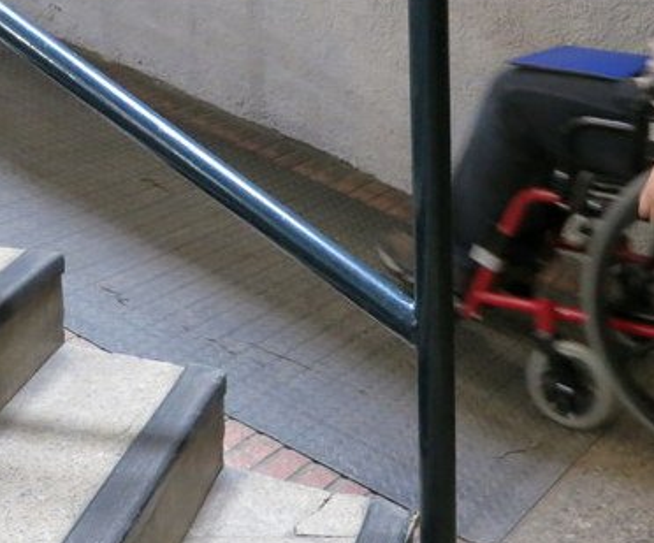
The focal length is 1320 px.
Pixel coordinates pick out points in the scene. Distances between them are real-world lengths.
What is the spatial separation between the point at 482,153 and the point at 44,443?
1.07 m

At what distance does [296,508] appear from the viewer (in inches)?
78.9

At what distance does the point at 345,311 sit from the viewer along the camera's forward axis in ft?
9.45

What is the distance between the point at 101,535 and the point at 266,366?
3.26 ft

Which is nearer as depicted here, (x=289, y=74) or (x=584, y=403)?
(x=584, y=403)

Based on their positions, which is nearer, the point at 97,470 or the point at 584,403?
the point at 97,470

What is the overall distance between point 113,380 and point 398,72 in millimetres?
1717

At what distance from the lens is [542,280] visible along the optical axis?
105 inches

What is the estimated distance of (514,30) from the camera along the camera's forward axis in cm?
335

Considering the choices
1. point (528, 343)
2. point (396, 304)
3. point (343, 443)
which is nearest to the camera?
point (396, 304)

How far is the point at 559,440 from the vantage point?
2543 millimetres

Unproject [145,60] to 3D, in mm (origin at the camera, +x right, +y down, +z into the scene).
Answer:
(-558, -649, 4053)

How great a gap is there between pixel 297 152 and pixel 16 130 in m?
0.78

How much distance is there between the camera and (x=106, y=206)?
314cm

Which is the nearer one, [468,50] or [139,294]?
[139,294]

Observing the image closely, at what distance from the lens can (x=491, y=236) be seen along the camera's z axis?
8.44ft

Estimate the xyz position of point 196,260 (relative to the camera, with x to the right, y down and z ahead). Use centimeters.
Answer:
(-29, -3, 298)

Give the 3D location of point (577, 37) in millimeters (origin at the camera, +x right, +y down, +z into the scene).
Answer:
(628, -585, 3256)

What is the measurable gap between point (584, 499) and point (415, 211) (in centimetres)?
93

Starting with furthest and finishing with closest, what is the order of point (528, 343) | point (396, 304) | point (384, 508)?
point (528, 343), point (384, 508), point (396, 304)

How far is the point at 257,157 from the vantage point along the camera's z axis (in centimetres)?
369

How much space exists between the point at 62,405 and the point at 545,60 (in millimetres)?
1149

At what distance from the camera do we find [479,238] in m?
2.58
